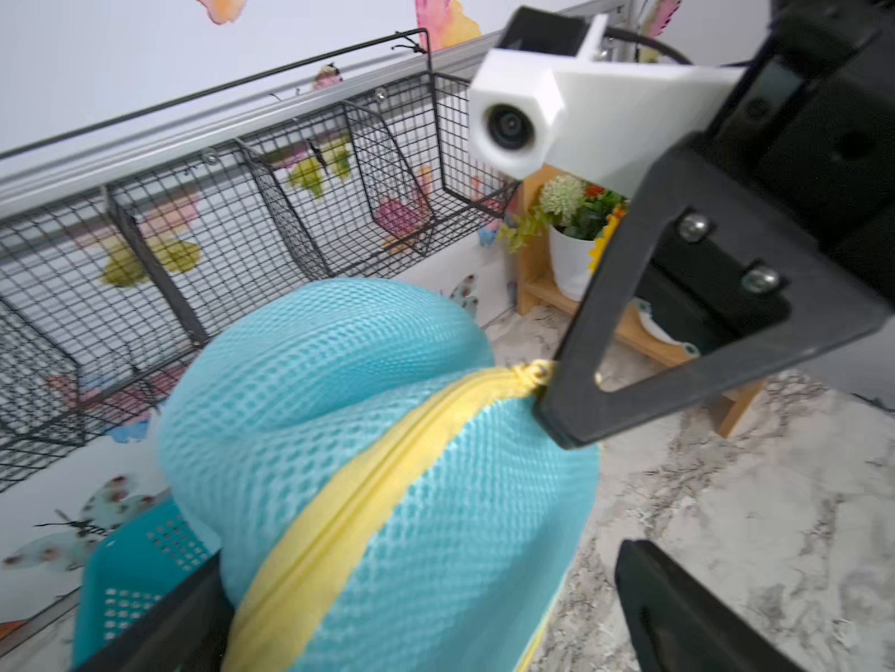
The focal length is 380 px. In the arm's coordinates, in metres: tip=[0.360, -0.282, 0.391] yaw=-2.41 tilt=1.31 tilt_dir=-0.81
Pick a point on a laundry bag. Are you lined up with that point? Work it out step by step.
Laundry bag: at (384, 488)
Going straight down, the gripper lands at: (439, 556)
Offset right in the image ≈ -0.006 m
Offset up in the image ≈ -0.002 m
Image right, in the arm's axes = (cos(yaw), sin(yaw)) = (cos(-2.41), sin(-2.41)) = (-0.744, -0.668)
Image up, in the arm's axes = (-sin(yaw), cos(yaw)) = (0.668, -0.744)
Move = offset right × image right + offset up × image up = -0.006 × (-0.744, -0.668) + (-0.002) × (0.668, -0.744) = (0.003, 0.005) m
Target = tip + move = (0.360, -0.282) + (0.003, 0.005) = (0.363, -0.277) m
Length of the move = √(0.003² + 0.005²) = 0.006 m
Lined up (within 0.02 m)? 0.006 < 0.02, so yes
